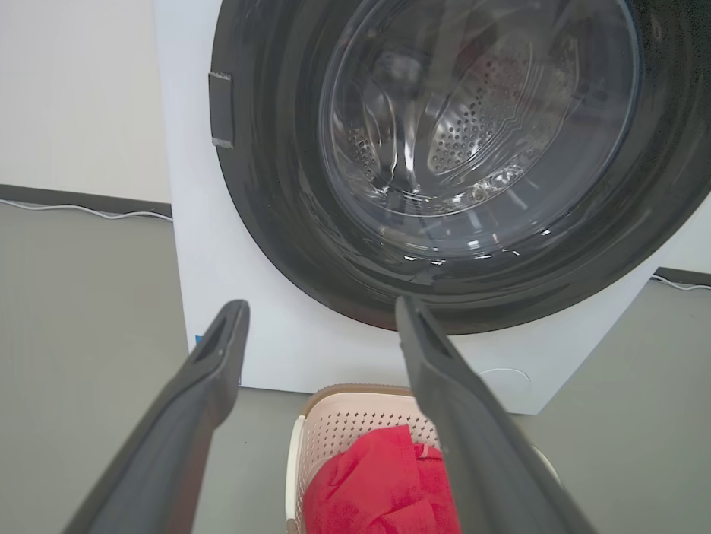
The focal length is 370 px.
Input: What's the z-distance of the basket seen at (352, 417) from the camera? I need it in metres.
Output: 0.530 metres
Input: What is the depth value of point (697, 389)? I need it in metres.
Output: 0.901 metres
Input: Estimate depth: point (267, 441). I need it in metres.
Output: 0.599 metres
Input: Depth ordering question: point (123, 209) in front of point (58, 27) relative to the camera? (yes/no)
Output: No
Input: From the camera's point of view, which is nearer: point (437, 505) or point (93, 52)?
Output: Point (437, 505)
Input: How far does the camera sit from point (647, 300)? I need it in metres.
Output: 1.205 metres
